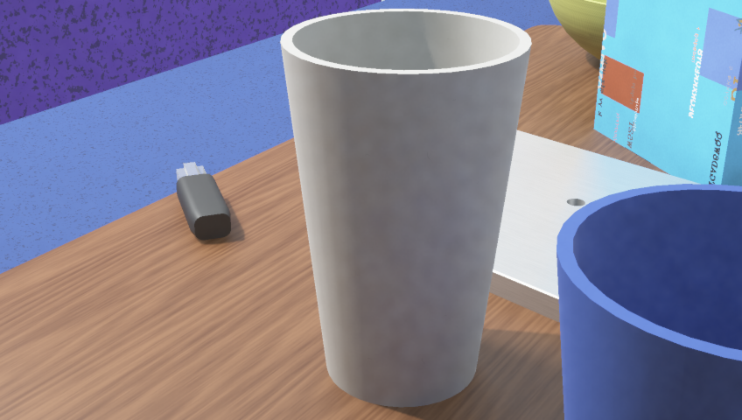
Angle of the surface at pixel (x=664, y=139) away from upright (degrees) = 0
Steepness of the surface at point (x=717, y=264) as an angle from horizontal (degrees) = 83
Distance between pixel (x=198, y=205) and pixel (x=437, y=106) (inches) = 6.7
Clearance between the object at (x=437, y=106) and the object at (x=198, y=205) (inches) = 3.3
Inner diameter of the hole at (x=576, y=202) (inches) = 0.3
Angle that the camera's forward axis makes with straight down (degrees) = 65
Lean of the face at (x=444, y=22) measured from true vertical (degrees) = 6
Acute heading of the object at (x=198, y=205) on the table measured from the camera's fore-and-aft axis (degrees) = 19
